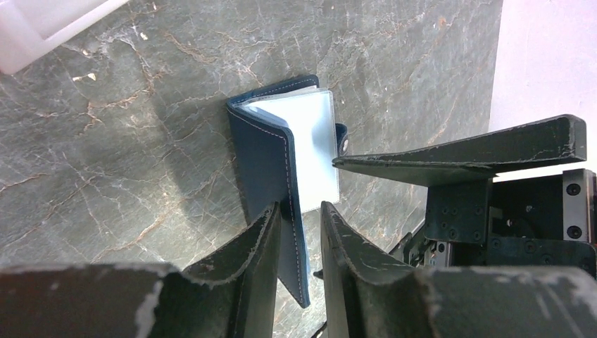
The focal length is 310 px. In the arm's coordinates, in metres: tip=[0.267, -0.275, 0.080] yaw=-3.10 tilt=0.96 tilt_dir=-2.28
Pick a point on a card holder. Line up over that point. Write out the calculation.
Card holder: pixel (262, 137)
Where the gripper would land: (271, 197)
Gap right in the picture ~ -0.006 m
Gap up in the picture ~ 0.033 m
Picture right, in the arm's axes = (cos(yaw), sin(yaw)) = (cos(-3.10), sin(-3.10)) = (-0.999, -0.042)
Picture up, in the arm's axes = (-sin(yaw), cos(yaw)) = (0.042, -0.999)
Move = gap right * picture right + gap up * picture up = -0.006 * (-0.999, -0.042) + 0.033 * (0.042, -0.999) = (0.007, -0.033) m
Target = tip + move = (0.267, -0.275) + (0.007, -0.033) = (0.274, -0.308) m
Distance to move = sqrt(0.007**2 + (-0.033)**2) = 0.034 m
Lined up before the move (within 0.02 m)? 0.034 >= 0.02, so no
